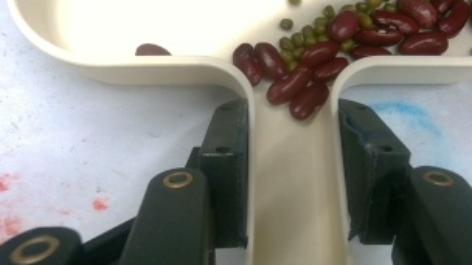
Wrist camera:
Q: What's the actual width across the beans in centimeters?
A: 1.1 centimeters
Q: Give the depth of the beans relative to the camera. Answer in centimeters.
A: 10.5 centimeters
